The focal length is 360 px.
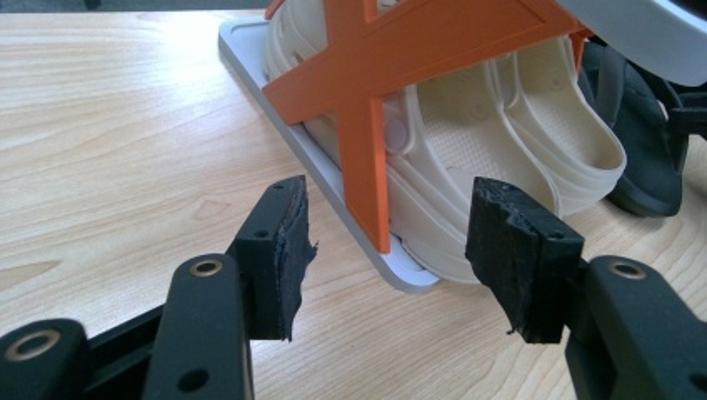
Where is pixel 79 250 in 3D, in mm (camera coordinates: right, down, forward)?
(-135, 25, 177)

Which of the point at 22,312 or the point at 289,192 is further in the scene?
the point at 22,312

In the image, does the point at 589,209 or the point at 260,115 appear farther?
the point at 589,209

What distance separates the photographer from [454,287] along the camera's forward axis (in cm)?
23.0

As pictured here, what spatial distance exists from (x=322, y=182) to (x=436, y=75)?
0.372 ft

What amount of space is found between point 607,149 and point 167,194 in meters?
0.301

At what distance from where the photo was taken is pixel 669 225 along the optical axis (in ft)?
1.112

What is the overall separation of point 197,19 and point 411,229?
0.249 m

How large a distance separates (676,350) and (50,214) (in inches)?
9.41

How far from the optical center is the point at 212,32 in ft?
0.966

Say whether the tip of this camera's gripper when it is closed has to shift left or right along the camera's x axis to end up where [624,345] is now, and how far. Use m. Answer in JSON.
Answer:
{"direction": "right", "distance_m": 0.031}

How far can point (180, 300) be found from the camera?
6.2cm

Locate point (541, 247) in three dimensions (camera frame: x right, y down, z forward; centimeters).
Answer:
(3.8, 1.0, 7.3)

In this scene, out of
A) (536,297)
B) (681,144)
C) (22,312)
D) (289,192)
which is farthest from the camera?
(681,144)

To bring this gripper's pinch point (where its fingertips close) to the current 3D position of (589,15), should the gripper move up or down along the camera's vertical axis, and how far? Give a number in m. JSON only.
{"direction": "up", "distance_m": 0.051}

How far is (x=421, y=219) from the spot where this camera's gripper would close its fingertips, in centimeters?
9.1

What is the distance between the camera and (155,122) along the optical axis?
0.231 meters

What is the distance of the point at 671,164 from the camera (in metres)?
0.350

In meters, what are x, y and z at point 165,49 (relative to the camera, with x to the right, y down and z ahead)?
(-0.140, -0.113, 0.269)

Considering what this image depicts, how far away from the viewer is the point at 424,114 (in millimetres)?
248

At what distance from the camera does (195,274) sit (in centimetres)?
7.0

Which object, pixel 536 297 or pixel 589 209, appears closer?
pixel 536 297

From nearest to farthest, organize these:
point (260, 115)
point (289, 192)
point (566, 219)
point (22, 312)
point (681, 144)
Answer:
point (289, 192), point (22, 312), point (260, 115), point (566, 219), point (681, 144)

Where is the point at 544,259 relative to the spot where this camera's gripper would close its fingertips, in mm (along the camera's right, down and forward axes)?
(29, 10, -39)

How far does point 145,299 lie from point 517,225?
0.171 m

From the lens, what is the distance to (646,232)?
0.323m

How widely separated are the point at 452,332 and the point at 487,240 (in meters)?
0.139
